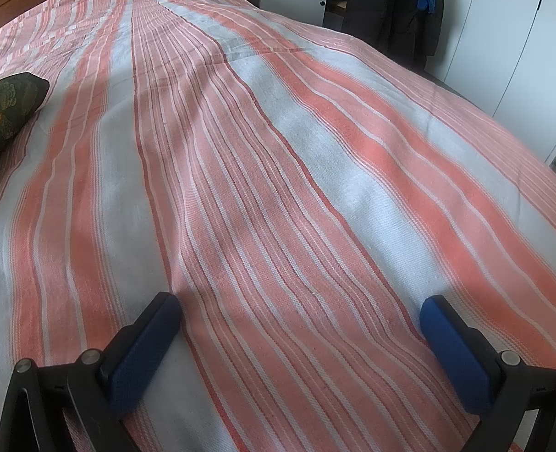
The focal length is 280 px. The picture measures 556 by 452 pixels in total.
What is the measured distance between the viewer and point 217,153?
0.472 ft

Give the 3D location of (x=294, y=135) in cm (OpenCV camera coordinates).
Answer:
(0.9, -5.1, 15.5)

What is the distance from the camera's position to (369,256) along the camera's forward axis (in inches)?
4.42

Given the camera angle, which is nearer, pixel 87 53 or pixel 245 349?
pixel 245 349

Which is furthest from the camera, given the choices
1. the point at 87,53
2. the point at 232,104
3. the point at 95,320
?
the point at 87,53

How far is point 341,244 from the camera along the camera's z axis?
115 mm

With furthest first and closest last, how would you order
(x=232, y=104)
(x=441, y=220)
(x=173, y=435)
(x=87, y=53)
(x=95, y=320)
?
(x=87, y=53), (x=232, y=104), (x=441, y=220), (x=95, y=320), (x=173, y=435)

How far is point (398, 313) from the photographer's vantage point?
0.326 ft

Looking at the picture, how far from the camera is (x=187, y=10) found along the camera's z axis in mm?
370

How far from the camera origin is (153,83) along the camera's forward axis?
0.194 m

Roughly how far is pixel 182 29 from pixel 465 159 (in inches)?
13.56

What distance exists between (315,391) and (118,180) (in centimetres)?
13.3

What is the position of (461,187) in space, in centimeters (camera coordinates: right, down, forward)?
(10.0, -2.1, 13.0)

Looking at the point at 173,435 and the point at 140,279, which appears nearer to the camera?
the point at 173,435

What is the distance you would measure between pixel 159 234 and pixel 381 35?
56.53 inches

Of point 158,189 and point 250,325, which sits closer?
point 250,325

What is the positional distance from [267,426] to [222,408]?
16 millimetres

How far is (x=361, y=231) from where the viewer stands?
0.119m

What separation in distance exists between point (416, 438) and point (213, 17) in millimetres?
453

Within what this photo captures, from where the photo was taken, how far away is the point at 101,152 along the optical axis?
14.4cm

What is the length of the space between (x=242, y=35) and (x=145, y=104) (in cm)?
14.4

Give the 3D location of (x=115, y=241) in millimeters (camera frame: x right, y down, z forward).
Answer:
(-73, 8, 112)

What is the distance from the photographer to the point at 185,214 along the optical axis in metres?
0.122
